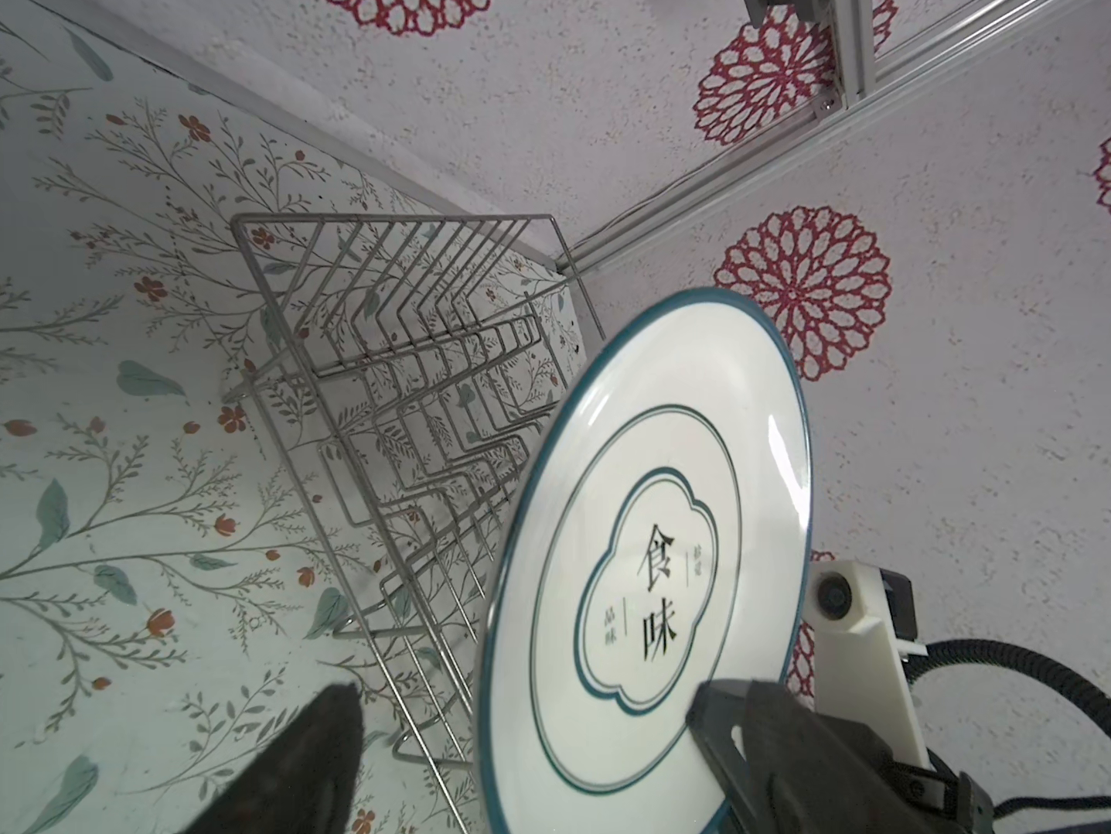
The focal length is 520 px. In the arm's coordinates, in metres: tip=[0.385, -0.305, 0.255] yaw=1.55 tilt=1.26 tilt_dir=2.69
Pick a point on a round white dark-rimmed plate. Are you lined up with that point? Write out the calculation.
Round white dark-rimmed plate: at (645, 597)
Going straight down, the gripper lands at: (72, 758)
Error right in the image ~ 0.070 m
Error up in the image ~ 0.036 m
Image right, in the arm's axes = (cos(yaw), sin(yaw)) = (cos(1.55), sin(1.55)) = (0.021, 1.000)
Image up, in the arm's axes = (-sin(yaw), cos(yaw)) = (-1.000, 0.021)
Move = error right * image right + error up * image up = 0.070 * (0.021, 1.000) + 0.036 * (-1.000, 0.021) = (-0.035, 0.071) m
New position = tip + move = (0.385, -0.305) + (-0.035, 0.071) = (0.350, -0.234) m
Distance to move = sqrt((-0.035)**2 + 0.071**2) = 0.079 m
Lined up (within 0.02 m)? 0.079 >= 0.02, so no
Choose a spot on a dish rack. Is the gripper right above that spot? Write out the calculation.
Dish rack: at (408, 384)
Going straight down, the gripper lands at: (72, 758)
Error right in the image ~ 0.129 m
Error up in the image ~ 0.258 m
Image right, in the arm's axes = (cos(yaw), sin(yaw)) = (cos(1.55), sin(1.55)) = (0.021, 1.000)
Image up, in the arm's axes = (-sin(yaw), cos(yaw)) = (-1.000, 0.021)
Move = error right * image right + error up * image up = 0.129 * (0.021, 1.000) + 0.258 * (-1.000, 0.021) = (-0.255, 0.134) m
New position = tip + move = (0.385, -0.305) + (-0.255, 0.134) = (0.130, -0.171) m
Distance to move = sqrt((-0.255)**2 + 0.134**2) = 0.288 m
Lined up (within 0.02 m)? 0.288 >= 0.02, so no
